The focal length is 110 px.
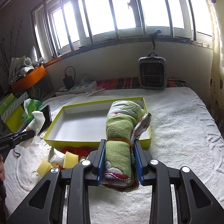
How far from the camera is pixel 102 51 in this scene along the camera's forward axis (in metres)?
0.497

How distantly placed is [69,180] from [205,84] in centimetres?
71.0

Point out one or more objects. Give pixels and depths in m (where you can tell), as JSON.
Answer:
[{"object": "small heater", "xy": [152, 75], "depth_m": 0.361}, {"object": "green rolled towel", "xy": [118, 138], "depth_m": 0.106}, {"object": "barred window", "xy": [128, 17]}]

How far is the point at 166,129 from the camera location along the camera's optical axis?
23.3 centimetres

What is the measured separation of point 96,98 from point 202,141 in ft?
1.235

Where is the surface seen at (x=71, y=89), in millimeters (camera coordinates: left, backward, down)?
(223, -538, -122)

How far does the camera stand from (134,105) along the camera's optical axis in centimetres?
13.6

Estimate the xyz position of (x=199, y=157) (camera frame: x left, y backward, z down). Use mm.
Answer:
(-183, -150, 95)

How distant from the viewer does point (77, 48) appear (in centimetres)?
52.9

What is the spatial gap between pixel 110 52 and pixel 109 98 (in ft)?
0.922

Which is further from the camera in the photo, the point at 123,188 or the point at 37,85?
the point at 37,85

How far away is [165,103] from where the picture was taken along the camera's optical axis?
0.297 meters

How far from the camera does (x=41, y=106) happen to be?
484mm

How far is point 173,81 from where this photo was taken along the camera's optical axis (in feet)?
1.458

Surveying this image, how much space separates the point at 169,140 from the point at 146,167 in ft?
0.575

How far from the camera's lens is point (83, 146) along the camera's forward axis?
0.224 m

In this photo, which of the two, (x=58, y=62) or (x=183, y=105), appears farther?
(x=58, y=62)

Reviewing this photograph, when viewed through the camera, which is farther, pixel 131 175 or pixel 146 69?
pixel 146 69
